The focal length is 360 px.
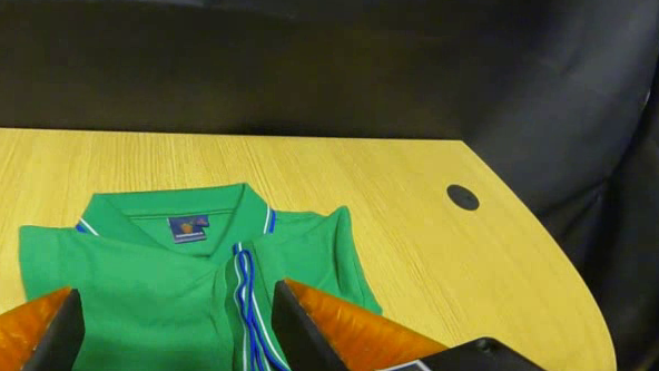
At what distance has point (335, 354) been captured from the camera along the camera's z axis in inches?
3.89

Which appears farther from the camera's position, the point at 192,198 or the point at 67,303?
the point at 192,198

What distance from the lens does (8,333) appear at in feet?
0.225

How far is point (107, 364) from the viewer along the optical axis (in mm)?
174

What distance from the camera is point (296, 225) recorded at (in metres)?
0.341

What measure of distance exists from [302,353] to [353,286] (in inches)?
7.81

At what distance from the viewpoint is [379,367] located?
0.298 feet

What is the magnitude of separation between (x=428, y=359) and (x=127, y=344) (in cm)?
20.4

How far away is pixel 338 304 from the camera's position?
0.135 m

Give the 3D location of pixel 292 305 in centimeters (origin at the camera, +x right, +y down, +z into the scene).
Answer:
(-1.2, 5.5, 13.7)

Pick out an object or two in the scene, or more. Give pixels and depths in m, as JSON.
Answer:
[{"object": "shirt", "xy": [182, 369], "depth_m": 0.200}]

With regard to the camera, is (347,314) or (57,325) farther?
(347,314)

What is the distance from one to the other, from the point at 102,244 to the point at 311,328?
0.655 feet

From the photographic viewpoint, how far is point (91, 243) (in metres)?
0.226

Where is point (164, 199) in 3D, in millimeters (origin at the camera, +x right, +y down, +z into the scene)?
(-147, 17, 295)

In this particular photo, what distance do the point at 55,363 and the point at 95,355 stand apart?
5.21 inches

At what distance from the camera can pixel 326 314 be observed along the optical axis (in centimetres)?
12.8

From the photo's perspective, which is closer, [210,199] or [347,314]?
[347,314]
